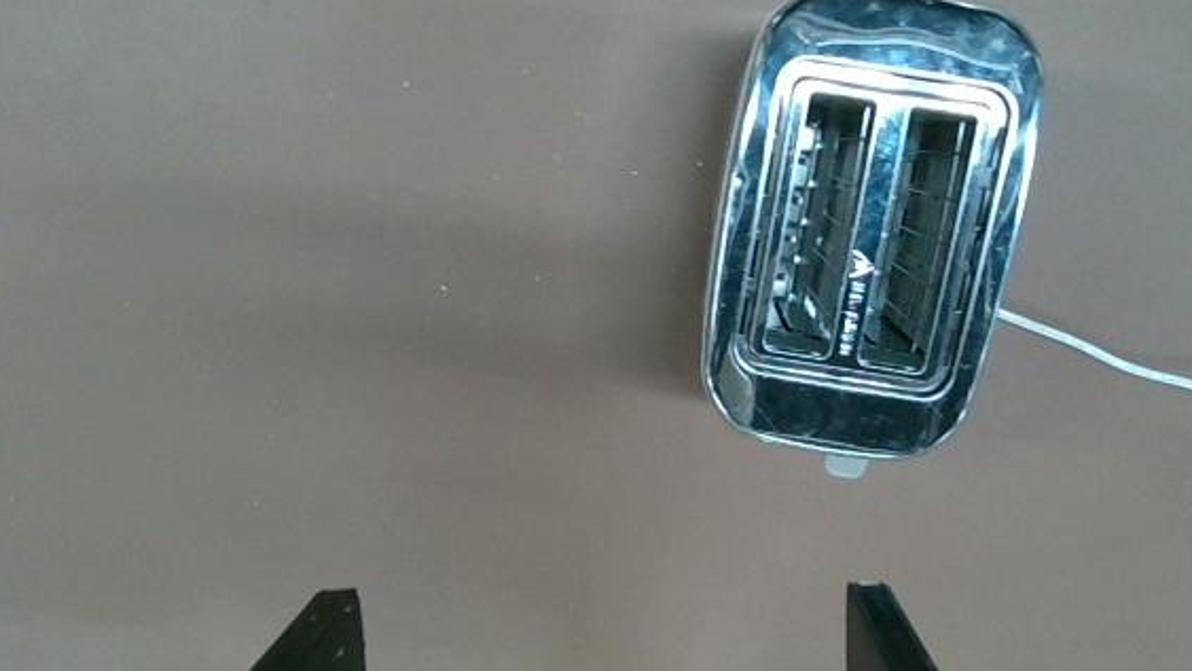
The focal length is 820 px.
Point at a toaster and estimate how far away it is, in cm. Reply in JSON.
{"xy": [879, 278], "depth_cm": 43.5}
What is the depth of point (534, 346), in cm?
64.0
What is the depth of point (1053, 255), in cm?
60.5
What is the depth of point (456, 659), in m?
0.698
